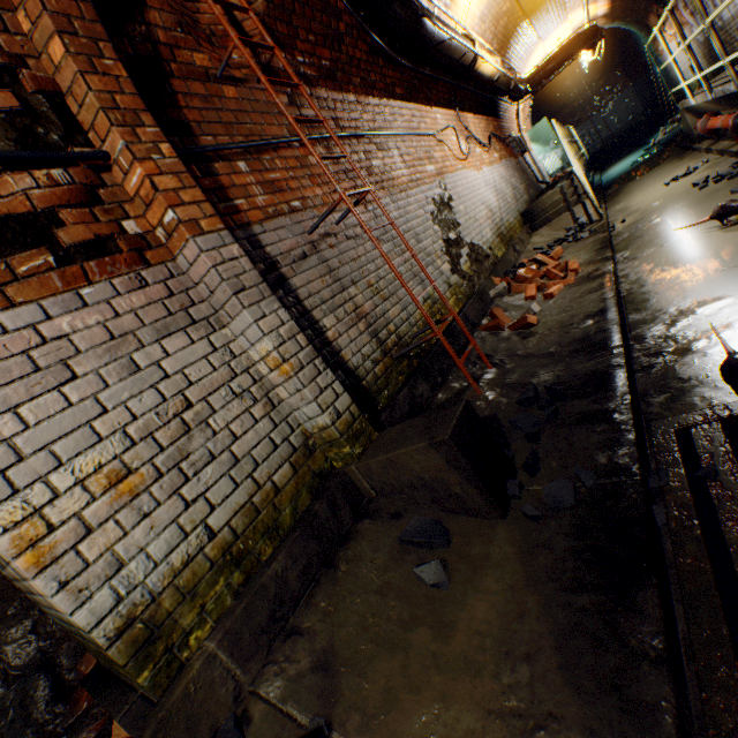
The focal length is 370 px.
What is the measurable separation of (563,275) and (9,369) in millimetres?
5560

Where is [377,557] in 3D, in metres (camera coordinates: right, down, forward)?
(0.04, 0.95, 1.87)

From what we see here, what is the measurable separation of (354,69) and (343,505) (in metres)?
4.81

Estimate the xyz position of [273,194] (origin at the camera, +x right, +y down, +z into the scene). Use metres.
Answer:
(-0.75, -1.37, 2.90)

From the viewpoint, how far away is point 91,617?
1.35 meters

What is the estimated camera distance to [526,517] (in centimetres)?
178

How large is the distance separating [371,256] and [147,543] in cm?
290

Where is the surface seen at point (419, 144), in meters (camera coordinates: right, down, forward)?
(0.76, -3.39, 5.58)

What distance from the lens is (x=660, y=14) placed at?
34.8ft

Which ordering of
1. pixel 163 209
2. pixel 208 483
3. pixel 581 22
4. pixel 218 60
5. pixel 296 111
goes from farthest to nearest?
pixel 581 22, pixel 296 111, pixel 218 60, pixel 163 209, pixel 208 483

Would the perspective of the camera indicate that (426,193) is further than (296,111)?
Yes

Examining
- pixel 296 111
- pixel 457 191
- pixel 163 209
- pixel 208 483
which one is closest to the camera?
pixel 208 483

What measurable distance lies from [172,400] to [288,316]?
2.65 ft

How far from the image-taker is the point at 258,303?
7.02 ft

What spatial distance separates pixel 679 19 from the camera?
31.8 ft

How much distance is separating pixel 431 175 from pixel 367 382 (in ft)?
13.6

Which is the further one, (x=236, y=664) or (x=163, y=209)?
(x=163, y=209)

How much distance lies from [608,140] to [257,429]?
24.1 m

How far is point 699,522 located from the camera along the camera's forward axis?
140 cm

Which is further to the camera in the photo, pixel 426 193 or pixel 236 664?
pixel 426 193

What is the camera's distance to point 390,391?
302 cm

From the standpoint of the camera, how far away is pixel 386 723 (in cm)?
127

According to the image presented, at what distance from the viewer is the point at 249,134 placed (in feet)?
9.50
